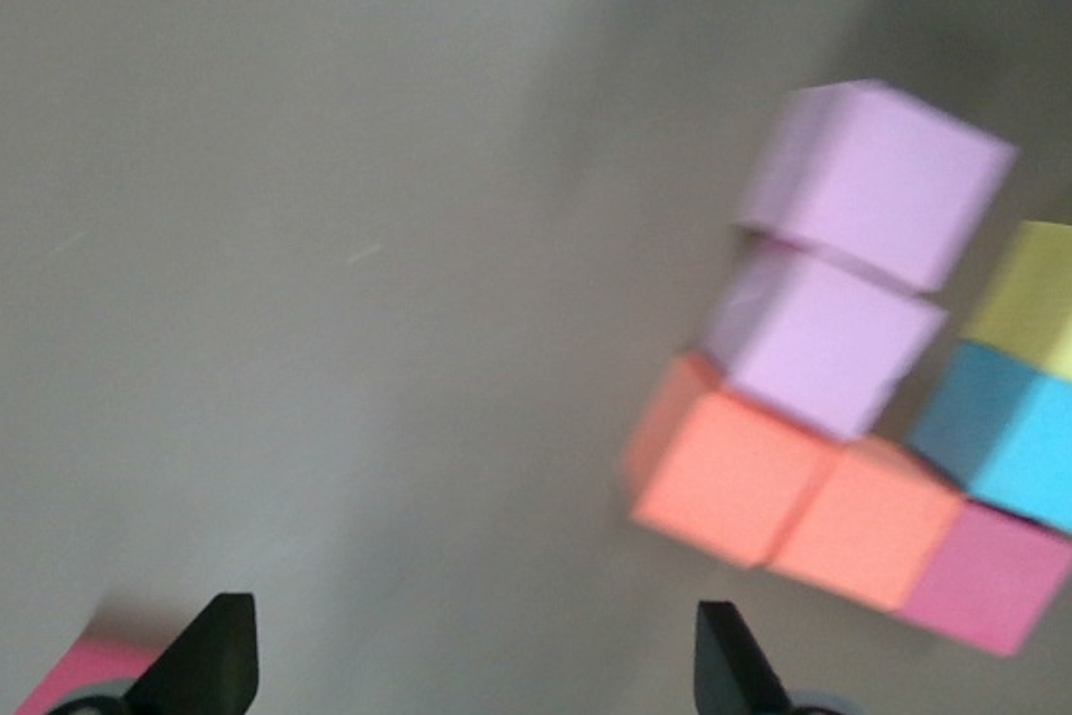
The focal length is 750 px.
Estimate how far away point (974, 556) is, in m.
0.32
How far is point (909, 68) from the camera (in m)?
0.32
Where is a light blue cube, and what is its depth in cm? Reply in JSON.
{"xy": [1034, 446], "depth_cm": 30.5}
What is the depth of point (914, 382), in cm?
36.0
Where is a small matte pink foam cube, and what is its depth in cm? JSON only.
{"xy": [872, 176], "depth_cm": 27.5}
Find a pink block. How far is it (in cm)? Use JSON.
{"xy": [1001, 565], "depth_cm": 31.9}
